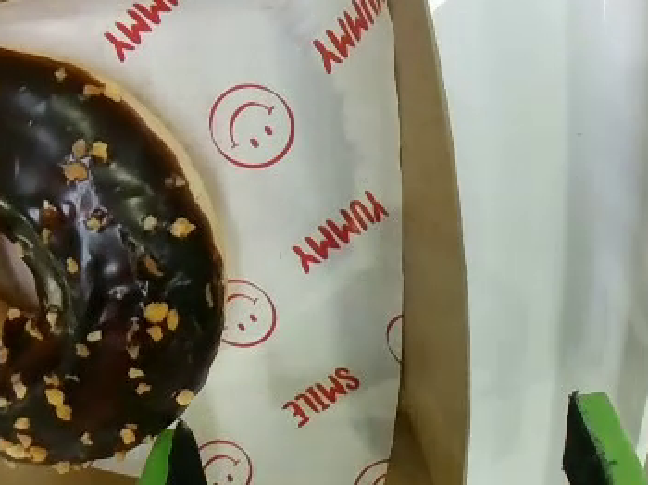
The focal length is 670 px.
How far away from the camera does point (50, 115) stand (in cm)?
11.8

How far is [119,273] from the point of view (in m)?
0.12

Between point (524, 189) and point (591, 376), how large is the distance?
5.6 centimetres

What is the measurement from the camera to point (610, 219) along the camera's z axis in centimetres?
14.4

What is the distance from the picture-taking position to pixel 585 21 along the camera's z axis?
0.418 ft

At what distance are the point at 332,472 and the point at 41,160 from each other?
107 millimetres

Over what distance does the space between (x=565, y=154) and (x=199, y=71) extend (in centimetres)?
8.0

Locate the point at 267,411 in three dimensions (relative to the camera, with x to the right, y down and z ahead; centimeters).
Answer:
(-1.4, 4.2, 16.4)

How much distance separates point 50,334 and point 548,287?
111 mm

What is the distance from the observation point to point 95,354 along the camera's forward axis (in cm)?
12.8

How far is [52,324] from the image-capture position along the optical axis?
0.422 ft

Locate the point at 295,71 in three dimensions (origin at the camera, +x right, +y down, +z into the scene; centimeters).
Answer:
(-0.6, -3.5, 13.3)

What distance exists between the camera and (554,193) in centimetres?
14.3

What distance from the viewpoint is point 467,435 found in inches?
5.41
